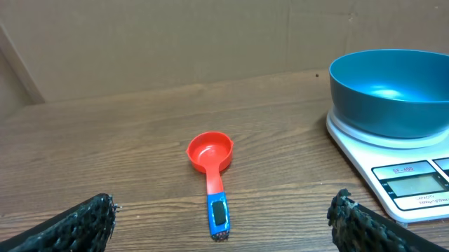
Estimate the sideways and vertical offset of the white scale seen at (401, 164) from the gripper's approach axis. 8.2 in to the right and 3.3 in down
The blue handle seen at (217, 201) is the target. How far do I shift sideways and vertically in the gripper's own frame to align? 0.3 in to the left and 4.7 in down
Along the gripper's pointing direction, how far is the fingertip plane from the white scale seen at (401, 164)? around 5.8 in
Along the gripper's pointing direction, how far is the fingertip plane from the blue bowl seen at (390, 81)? around 11.1 in
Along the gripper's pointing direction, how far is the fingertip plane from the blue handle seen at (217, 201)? around 4.9 in
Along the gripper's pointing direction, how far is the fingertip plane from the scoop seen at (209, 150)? around 8.6 in
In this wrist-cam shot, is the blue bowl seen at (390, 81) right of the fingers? yes
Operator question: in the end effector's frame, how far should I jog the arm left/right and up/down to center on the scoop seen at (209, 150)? 0.9 in to the left and 4.3 in down
